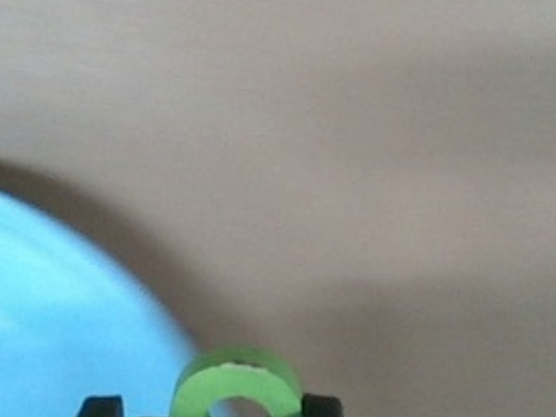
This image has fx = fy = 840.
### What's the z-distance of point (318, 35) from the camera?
Approximately 22 centimetres

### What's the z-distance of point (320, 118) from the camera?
Approximately 22 centimetres

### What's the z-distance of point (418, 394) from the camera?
Approximately 23 centimetres

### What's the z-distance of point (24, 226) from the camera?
Approximately 21 centimetres

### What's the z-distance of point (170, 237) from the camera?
Approximately 23 centimetres

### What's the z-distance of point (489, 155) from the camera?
Approximately 22 centimetres

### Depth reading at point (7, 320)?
Approximately 23 centimetres

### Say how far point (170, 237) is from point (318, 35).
Approximately 7 centimetres

